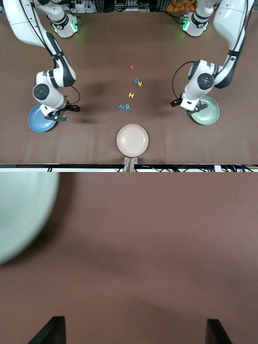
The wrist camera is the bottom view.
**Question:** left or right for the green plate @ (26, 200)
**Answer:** Left.

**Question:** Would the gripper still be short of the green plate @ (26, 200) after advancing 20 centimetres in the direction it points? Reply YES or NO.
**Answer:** NO.

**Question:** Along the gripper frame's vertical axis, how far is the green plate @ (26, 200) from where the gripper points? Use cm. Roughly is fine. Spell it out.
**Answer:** Up nine centimetres.

